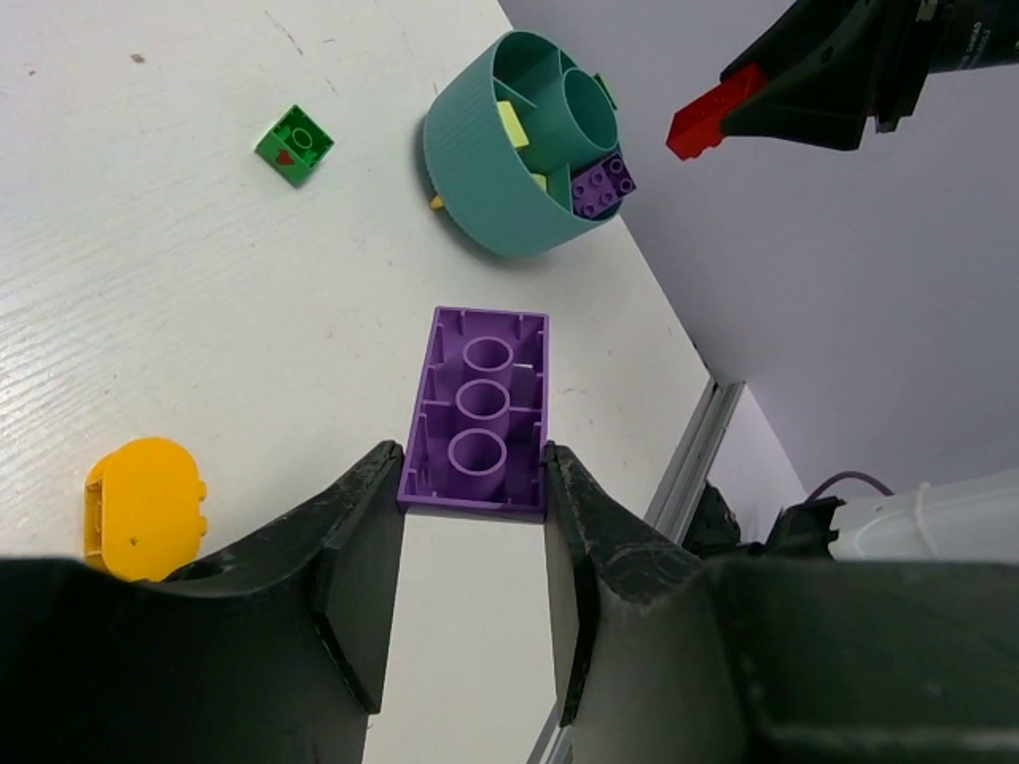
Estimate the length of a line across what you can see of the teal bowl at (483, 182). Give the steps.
Real size: about 14.4 cm
Opposite edges: (457, 224), (596, 85)
Apparent size = sqrt((596 - 457)^2 + (224 - 85)^2) = 197 px
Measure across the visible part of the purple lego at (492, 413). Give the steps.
Real size: about 3.2 cm
Opposite edges: (416, 408), (546, 418)
Apparent size = sqrt((546 - 416)^2 + (418 - 408)^2) = 130 px
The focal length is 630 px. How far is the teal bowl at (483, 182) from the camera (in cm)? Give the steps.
Depth = focal length * real size / apparent size = 630 * 14.4 / 197 = 46.1 cm
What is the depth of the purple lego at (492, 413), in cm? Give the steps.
Depth = focal length * real size / apparent size = 630 * 3.2 / 130 = 15.5 cm
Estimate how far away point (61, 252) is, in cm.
29.2
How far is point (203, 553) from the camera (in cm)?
30.4
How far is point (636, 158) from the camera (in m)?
0.690
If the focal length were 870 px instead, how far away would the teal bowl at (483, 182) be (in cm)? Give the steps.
Depth = focal length * real size / apparent size = 870 * 14.4 / 197 = 63.6 cm
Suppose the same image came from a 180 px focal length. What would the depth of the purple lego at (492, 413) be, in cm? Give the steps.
Depth = focal length * real size / apparent size = 180 * 3.2 / 130 = 4.4 cm
